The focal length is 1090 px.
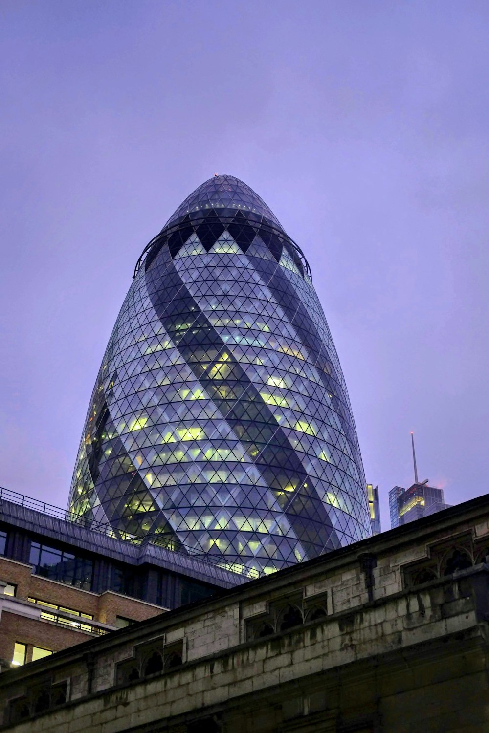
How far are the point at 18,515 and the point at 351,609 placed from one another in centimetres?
3010

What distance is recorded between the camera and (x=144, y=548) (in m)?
56.8

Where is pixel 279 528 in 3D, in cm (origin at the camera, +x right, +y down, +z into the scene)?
(243, 1127, 7562)

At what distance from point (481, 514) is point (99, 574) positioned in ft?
106

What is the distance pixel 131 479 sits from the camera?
7900cm

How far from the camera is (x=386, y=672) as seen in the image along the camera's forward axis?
22484 mm

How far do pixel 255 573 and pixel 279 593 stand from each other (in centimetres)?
4341

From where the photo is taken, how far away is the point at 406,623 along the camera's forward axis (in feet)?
75.6

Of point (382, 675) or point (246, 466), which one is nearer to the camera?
point (382, 675)

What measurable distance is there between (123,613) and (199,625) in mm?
23240

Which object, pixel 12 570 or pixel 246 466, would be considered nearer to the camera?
pixel 12 570

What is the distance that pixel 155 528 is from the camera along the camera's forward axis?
74500mm

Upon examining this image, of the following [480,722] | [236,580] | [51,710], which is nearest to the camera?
[480,722]

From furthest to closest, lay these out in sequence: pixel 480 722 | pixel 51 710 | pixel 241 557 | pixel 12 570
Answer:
pixel 241 557
pixel 12 570
pixel 51 710
pixel 480 722

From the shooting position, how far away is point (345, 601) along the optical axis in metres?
26.5

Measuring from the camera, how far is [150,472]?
257ft

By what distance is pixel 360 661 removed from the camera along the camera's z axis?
75.0 ft

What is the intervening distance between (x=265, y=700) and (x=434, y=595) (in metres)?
4.80

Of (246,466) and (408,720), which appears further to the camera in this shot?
(246,466)

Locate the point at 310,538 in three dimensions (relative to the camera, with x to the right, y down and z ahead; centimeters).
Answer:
(464, 1215, 7669)

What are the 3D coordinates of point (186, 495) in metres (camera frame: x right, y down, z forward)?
(-4.06, 9.03, 76.25)

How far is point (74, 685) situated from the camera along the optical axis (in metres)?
31.3

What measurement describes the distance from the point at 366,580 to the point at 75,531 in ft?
99.0
